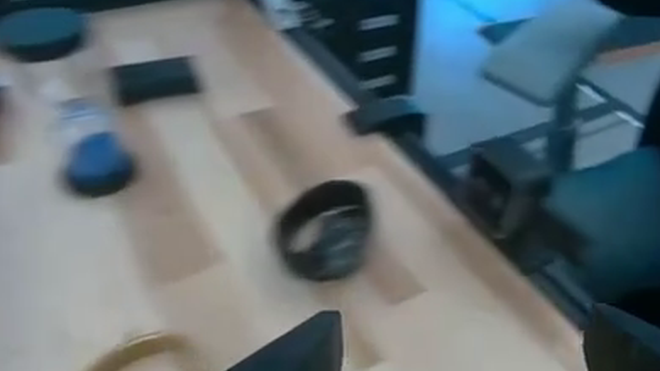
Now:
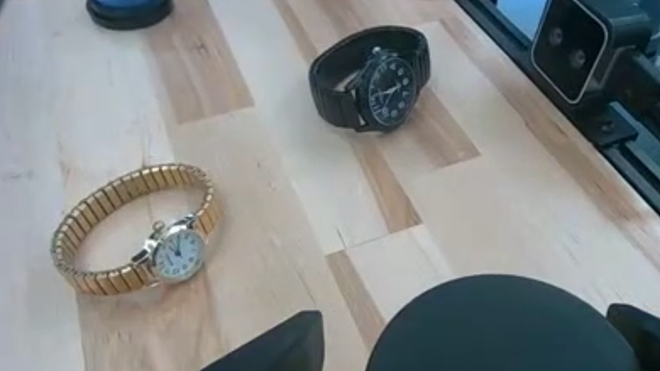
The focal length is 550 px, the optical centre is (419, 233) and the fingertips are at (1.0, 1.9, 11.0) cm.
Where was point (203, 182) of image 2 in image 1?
[187, 344]
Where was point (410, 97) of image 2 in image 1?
[361, 245]
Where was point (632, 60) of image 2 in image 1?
[538, 206]
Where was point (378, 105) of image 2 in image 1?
[335, 259]
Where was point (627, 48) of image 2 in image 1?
[532, 198]
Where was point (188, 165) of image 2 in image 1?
[171, 330]
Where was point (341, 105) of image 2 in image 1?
[302, 262]
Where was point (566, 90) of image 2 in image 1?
[493, 226]
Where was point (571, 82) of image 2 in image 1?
[495, 221]
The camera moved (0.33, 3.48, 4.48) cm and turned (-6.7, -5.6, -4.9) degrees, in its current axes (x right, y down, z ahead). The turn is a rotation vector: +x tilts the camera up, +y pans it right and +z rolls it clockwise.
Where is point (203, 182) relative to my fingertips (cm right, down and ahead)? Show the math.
In image 1: (187, 344)
Lens distortion: small
Without the rotation = (187, 344) rotated by (6.7, 5.6, 4.9) degrees = (245, 259)
Shift in y = 259 - 182 = 77 px
Pixels from centre = 259 - 233 = 26 px
Depth = (focal length · move down - pixels from centre · move ahead) / shift = (550 · 3.48 - 26 · 4.48) / 77 = (1914 - 116.48) / 77 = 1797.52 / 77 = 23.3 cm
Right of the camera = (x - centre x) · depth / focal length = (203 - 419) · 23.3 / 550 = -9.2 cm
Down from the camera = (y - centre y) · depth / focal length = (182 - 233) · 23.3 / 550 = -2.2 cm
Offset = (right, down, depth) - fingertips = (-9.2, -2.2, 23.3) - (1.0, 1.9, 11.0) = (-10.2, -4.1, 12.3) cm
Would the fingertips close on that exact spot? no
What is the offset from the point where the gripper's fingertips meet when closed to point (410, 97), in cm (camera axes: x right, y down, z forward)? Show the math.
In image 1: (361, 245)
Lens distortion: small
Without the rotation = (361, 245) rotated by (6.7, 5.6, 4.9) degrees = (417, 178)
Shift in y = 178 - 97 = 81 px
Pixels from centre = 178 - 233 = -55 px
Depth = (focal length · move down - pixels from centre · move ahead) / shift = (550 · 3.48 - (-55) · 4.48) / 81 = (1914 - (-246.4)) / 81 = 2160.4 / 81 = 26.7 cm
Right of the camera = (x - centre x) · depth / focal length = (410 - 419) · 26.7 / 550 = -0.4 cm
Down from the camera = (y - centre y) · depth / focal length = (97 - 233) · 26.7 / 550 = -6.6 cm
Offset = (right, down, depth) - fingertips = (-0.4, -6.6, 26.7) - (1.0, 1.9, 11.0) = (-1.4, -8.5, 15.7) cm
Would the fingertips close on that exact spot? no
